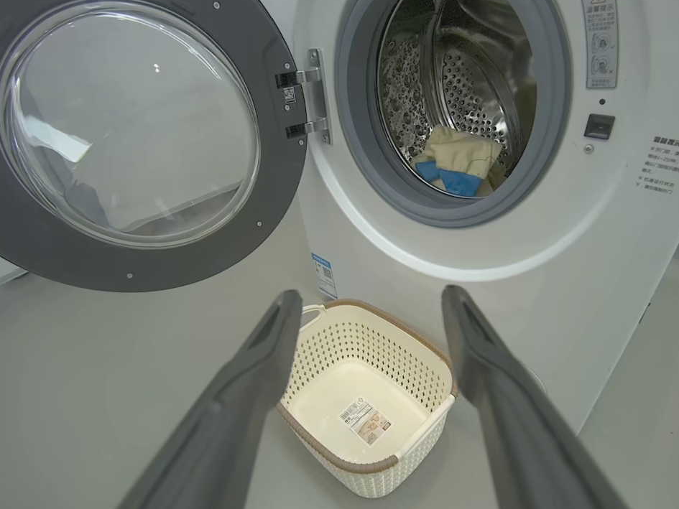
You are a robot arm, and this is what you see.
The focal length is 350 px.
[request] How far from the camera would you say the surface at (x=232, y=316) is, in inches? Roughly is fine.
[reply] 35 in, roughly.
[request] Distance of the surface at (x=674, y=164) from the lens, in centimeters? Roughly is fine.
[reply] The surface at (x=674, y=164) sits about 26 cm away.
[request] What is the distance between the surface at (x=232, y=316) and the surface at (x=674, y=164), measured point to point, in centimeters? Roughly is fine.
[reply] I'd say 84 cm.
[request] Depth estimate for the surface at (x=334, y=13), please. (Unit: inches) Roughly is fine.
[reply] About 18 in.
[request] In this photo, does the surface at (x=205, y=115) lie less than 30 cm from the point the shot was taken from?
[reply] nope
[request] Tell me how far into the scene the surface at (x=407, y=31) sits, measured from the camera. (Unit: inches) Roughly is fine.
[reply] Roughly 24 in.
